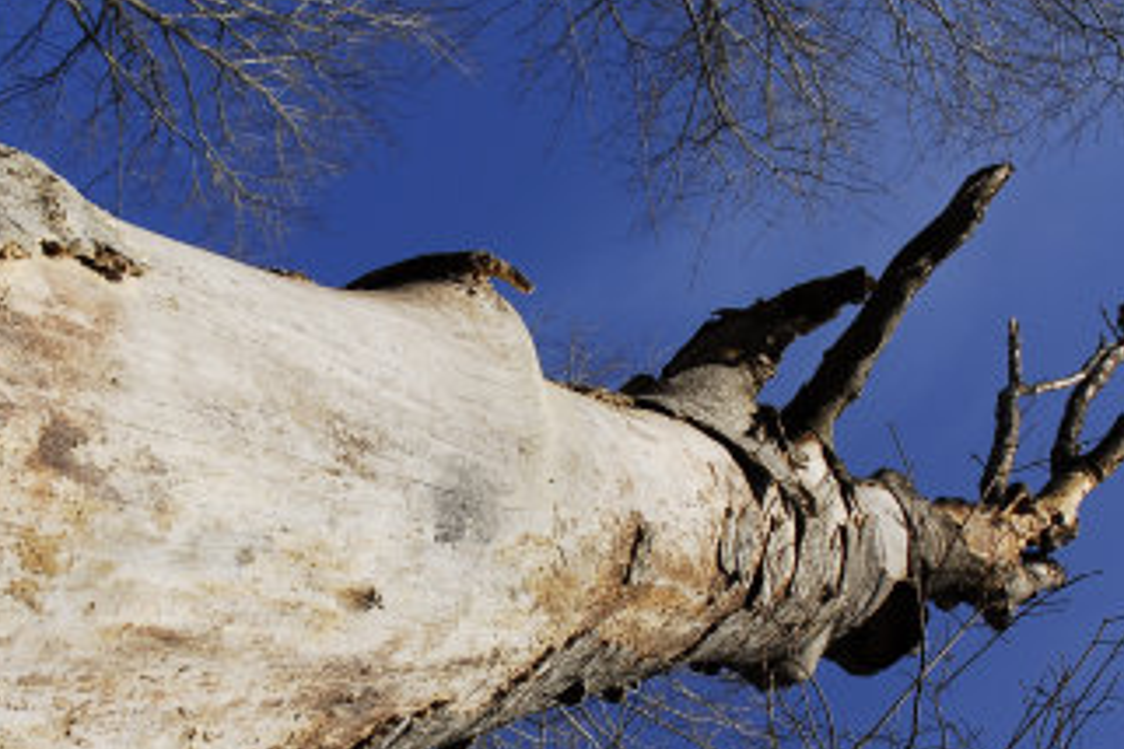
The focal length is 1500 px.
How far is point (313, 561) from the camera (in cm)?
148.3
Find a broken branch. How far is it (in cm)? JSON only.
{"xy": [887, 309], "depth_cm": 264.4}
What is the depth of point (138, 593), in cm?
134.6
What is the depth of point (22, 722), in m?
1.33
